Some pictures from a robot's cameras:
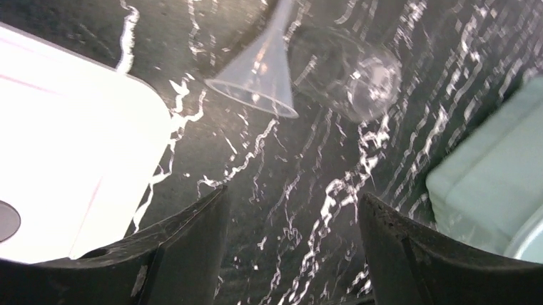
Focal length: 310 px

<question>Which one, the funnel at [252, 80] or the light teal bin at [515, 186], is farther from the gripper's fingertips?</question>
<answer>the light teal bin</answer>
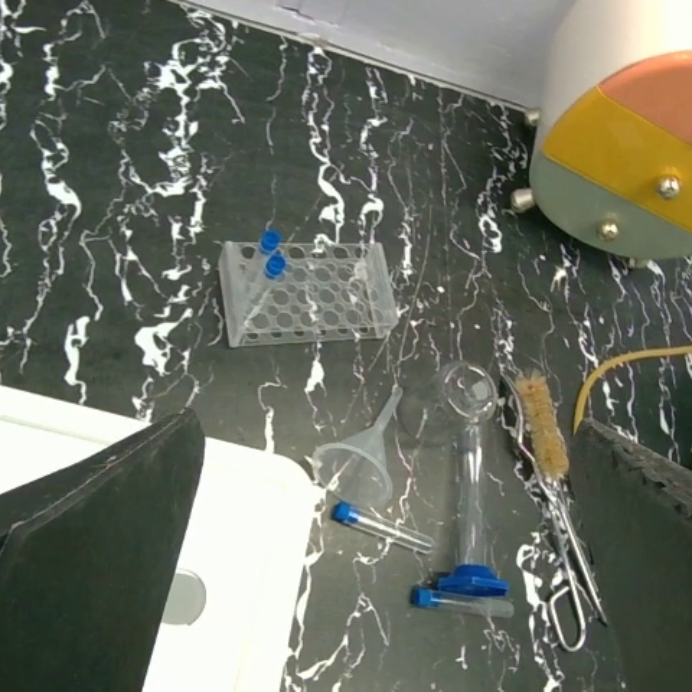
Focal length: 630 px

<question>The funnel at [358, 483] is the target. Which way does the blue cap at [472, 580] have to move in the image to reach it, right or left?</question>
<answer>left</answer>
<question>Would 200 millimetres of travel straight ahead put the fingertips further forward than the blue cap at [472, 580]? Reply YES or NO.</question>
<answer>YES</answer>
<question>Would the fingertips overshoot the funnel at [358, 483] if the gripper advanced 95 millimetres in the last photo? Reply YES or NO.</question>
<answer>NO</answer>
